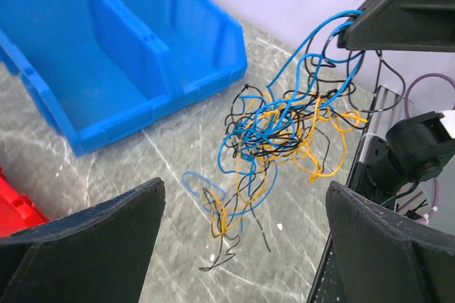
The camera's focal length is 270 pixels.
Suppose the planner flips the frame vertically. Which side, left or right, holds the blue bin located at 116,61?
left
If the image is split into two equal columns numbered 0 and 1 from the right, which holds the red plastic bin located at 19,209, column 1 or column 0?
column 1
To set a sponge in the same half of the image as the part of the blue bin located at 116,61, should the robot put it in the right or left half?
left
